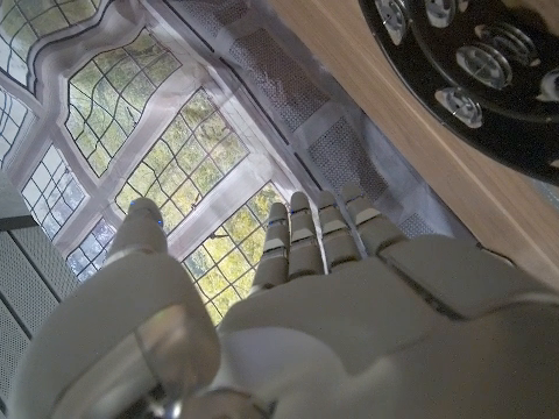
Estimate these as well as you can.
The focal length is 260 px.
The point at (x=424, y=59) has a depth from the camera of twenty-two centimetres.
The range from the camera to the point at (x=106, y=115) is fifty-eight centimetres.
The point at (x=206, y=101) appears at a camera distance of fifty-two centimetres.
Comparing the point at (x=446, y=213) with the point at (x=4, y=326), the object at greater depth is the point at (x=4, y=326).
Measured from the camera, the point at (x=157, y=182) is fifty-seven centimetres away.
